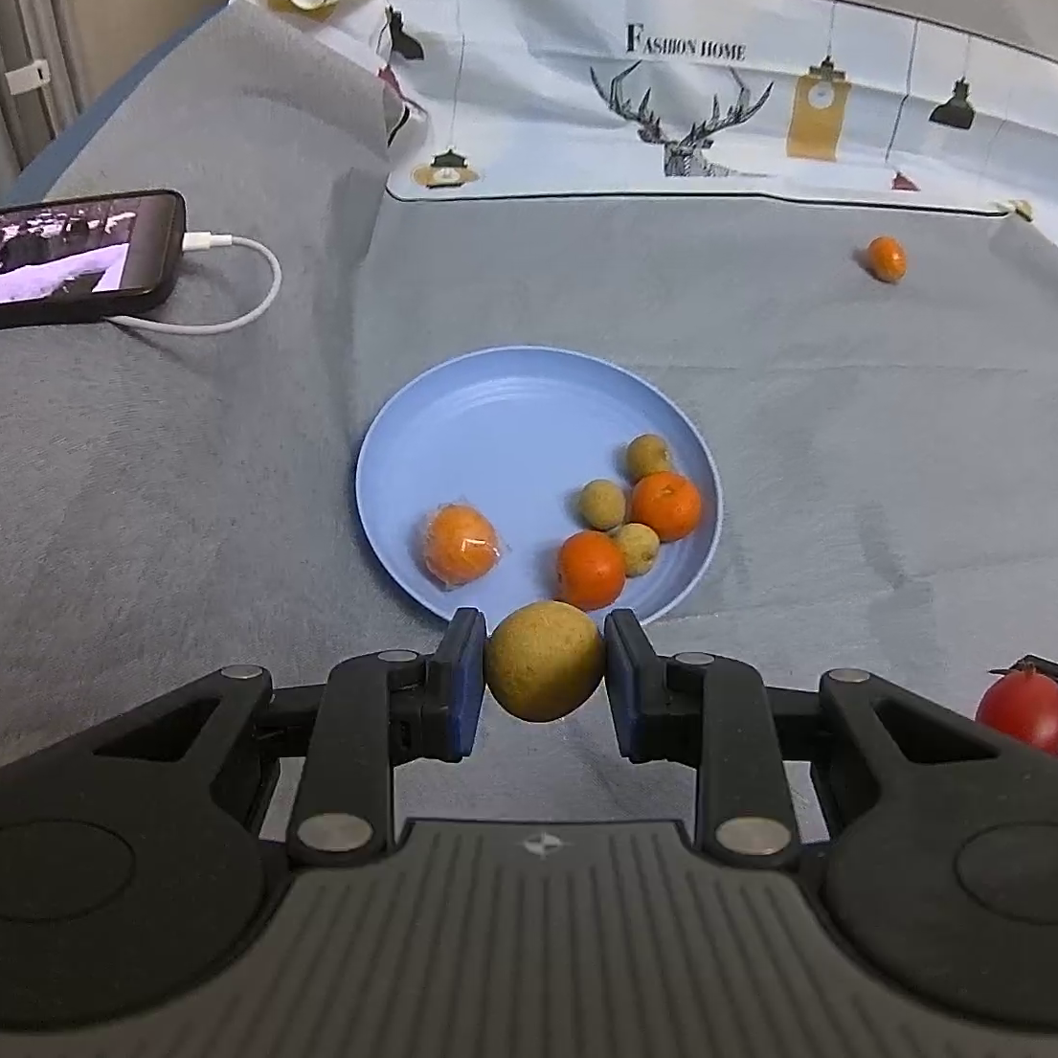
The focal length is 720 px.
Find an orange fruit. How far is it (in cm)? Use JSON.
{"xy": [666, 502], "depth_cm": 37.7}
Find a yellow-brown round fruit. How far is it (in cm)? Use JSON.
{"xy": [545, 658], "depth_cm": 12.4}
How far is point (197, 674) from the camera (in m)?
0.233
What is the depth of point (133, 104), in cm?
31.9
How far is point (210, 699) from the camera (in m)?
0.085
